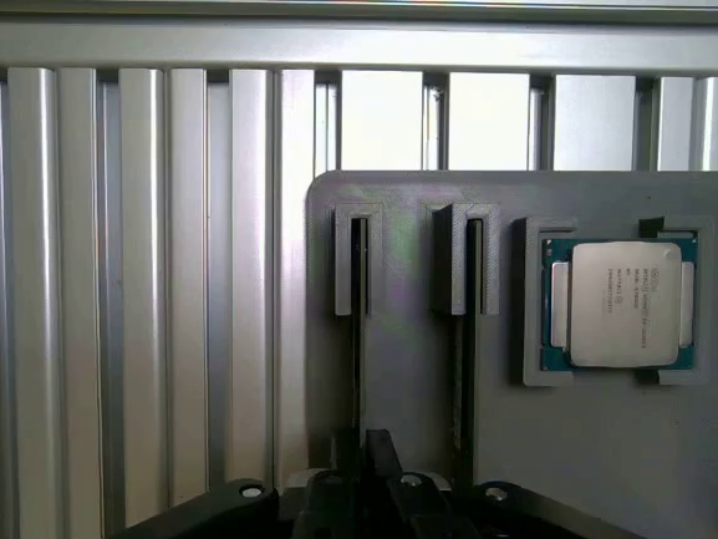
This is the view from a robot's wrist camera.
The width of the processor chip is 39mm.
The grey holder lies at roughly 177mm from the camera.
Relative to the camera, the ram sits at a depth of 161mm.
